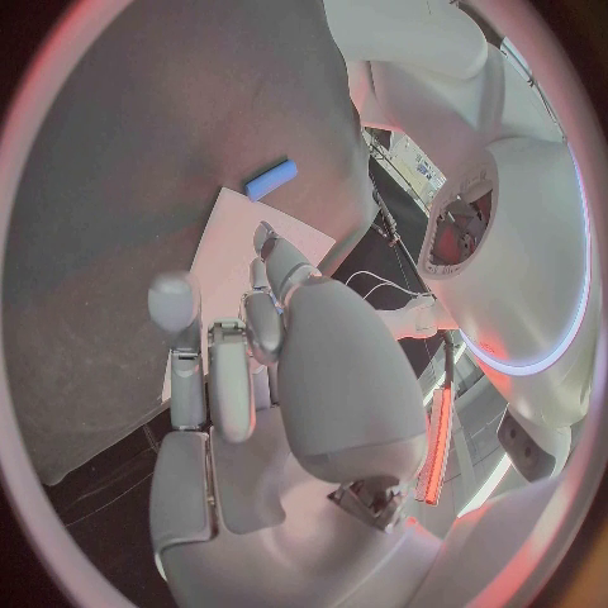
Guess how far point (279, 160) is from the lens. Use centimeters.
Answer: 14.0
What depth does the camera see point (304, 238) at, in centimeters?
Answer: 29.7
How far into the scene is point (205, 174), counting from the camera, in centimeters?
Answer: 9.8
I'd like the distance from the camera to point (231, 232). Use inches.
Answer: 6.2
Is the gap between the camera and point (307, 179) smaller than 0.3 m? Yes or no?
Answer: Yes.
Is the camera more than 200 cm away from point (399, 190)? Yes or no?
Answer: No.
